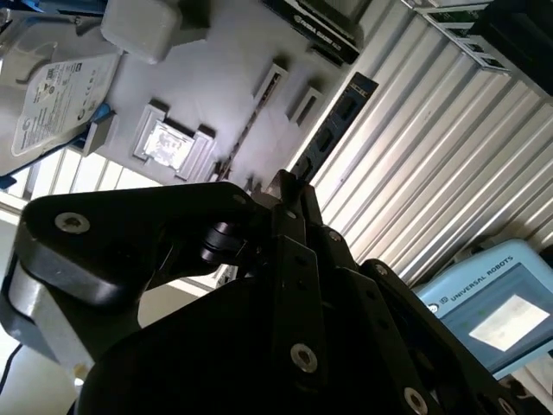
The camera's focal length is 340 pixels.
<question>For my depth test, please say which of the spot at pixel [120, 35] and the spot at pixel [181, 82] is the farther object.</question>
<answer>the spot at pixel [181, 82]</answer>
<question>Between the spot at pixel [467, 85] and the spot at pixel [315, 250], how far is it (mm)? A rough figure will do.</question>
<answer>282 mm</answer>
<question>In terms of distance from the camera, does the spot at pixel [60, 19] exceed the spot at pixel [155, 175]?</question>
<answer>no</answer>
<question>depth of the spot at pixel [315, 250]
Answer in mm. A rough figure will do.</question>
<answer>118 mm</answer>
